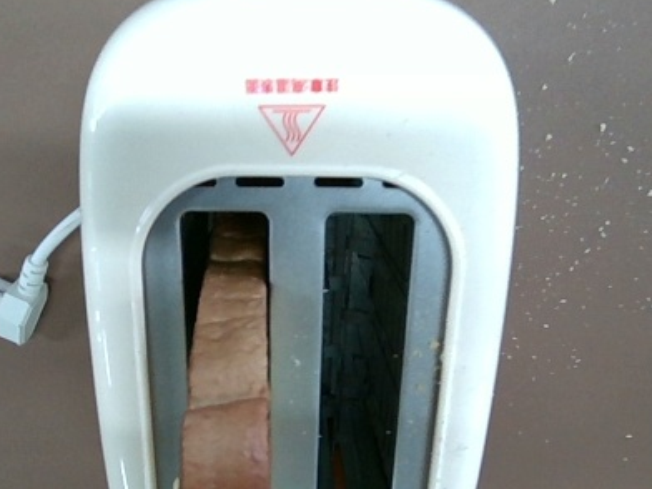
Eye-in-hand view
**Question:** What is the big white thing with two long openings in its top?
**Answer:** It is a toaster.

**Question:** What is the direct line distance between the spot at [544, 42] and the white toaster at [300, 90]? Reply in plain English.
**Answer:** The distance is about 204 millimeters.

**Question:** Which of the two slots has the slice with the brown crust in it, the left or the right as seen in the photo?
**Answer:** The slice with the brown crust is in the left slot.

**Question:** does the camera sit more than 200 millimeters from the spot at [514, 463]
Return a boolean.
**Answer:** true

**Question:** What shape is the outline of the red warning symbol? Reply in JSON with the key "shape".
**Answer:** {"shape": "triangle"}

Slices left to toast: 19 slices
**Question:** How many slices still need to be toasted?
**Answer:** There are 19 slices left to toast.

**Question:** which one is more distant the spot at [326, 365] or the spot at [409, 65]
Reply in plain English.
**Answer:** That would be the spot at [326, 365].

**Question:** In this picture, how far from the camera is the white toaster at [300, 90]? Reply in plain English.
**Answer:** I'd estimate 170 millimeters.

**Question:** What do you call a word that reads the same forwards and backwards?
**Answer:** A word that reads the same forwards and backwards is called a palindrome.

